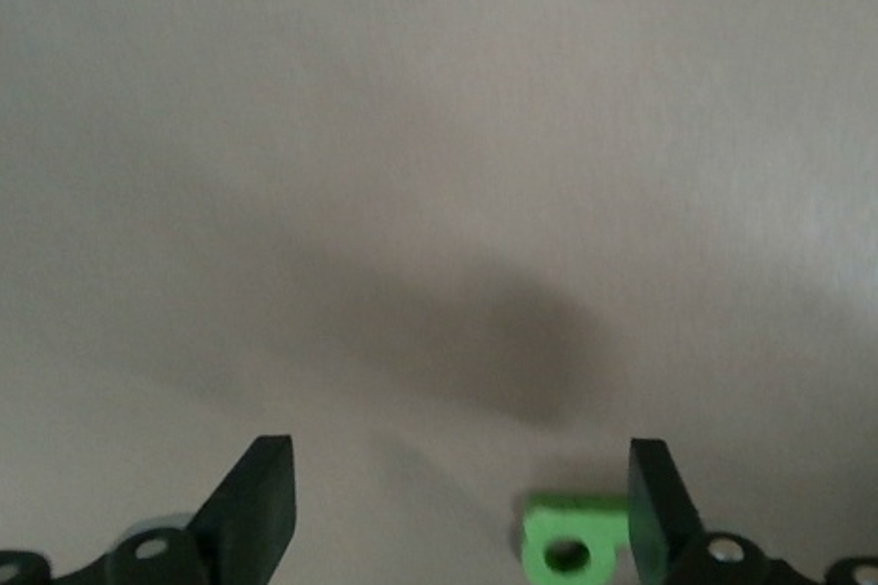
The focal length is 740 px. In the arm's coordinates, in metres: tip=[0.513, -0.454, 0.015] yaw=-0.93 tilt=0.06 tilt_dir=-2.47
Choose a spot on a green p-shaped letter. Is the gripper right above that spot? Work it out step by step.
Green p-shaped letter: pixel (569, 540)
Going straight down, the gripper lands at: (465, 446)
Offset right in the picture ≈ 0.026 m
Offset up in the picture ≈ -0.026 m
Picture right, in the arm's axes = (cos(yaw), sin(yaw)) = (cos(-0.93), sin(-0.93)) = (0.598, -0.802)
Picture up, in the arm's axes = (-sin(yaw), cos(yaw)) = (0.802, 0.598)
Move = offset right × picture right + offset up × picture up = 0.026 × (0.598, -0.802) + (-0.026) × (0.802, 0.598) = (-0.005, -0.036) m
Goal = tip + move = (0.513, -0.454) + (-0.005, -0.036) = (0.508, -0.490) m
Length of the move = √((-0.005)² + (-0.036)²) = 0.036 m
Lined up (within 0.02 m)? 0.036 ≥ 0.02, so no
